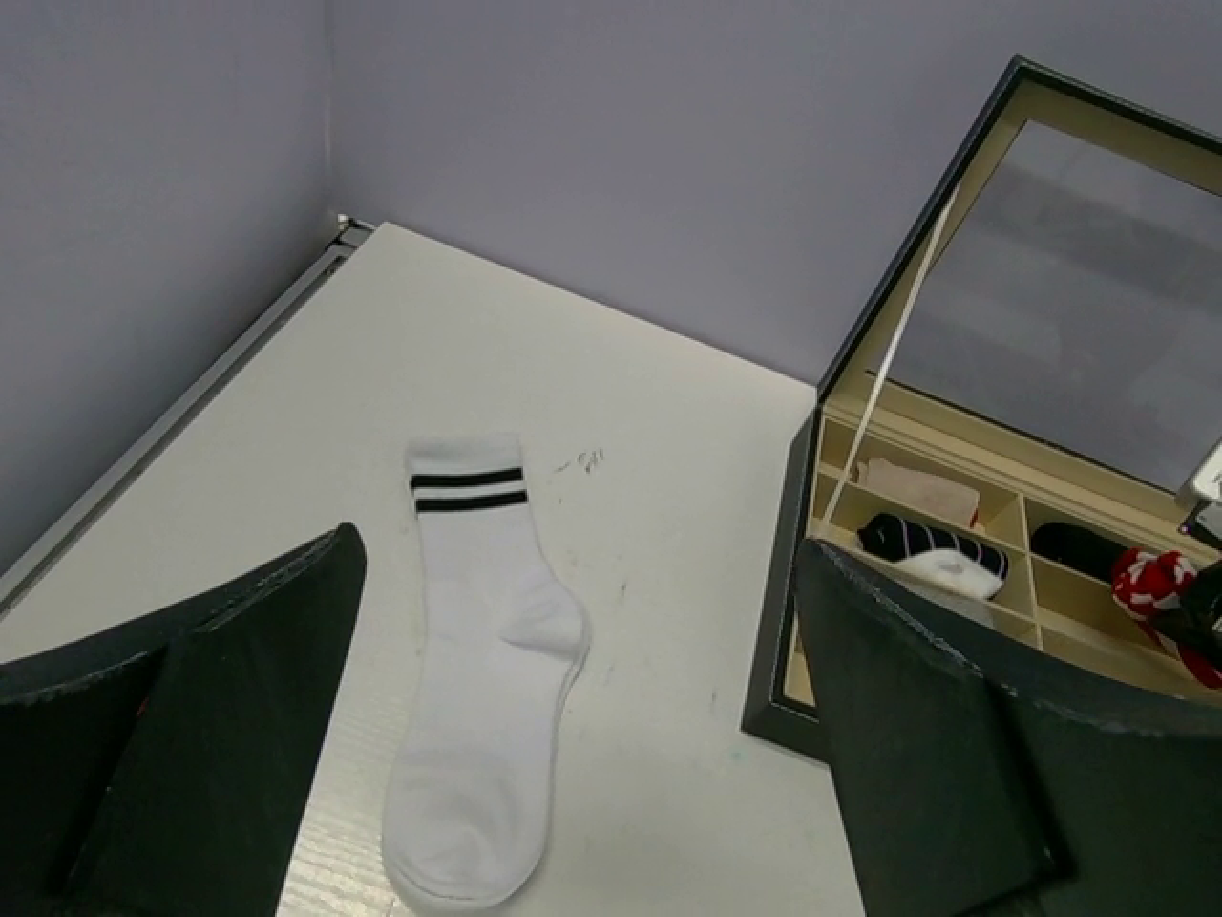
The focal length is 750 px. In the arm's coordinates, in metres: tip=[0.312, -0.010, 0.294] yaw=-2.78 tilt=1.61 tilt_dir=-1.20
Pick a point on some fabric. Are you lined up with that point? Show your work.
Fabric: at (468, 793)
Where the gripper would land if it went straight down: (442, 873)
Gap right in the image ≈ 0.007 m
Gap up in the image ≈ 0.039 m
Image right, in the arm's axes = (cos(yaw), sin(yaw)) = (cos(-2.78), sin(-2.78)) = (-0.935, -0.354)
Image up, in the arm's axes = (-sin(yaw), cos(yaw)) = (0.354, -0.935)
Move = gap right * image right + gap up * image up = 0.007 * (-0.935, -0.354) + 0.039 * (0.354, -0.935) = (0.007, -0.039) m
Target = tip + move = (0.312, -0.010) + (0.007, -0.039) = (0.319, -0.049) m
Distance to move = sqrt(0.007^2 + (-0.039)^2) = 0.040 m
Lined up (within 0.02 m)? 0.040 >= 0.02, so no
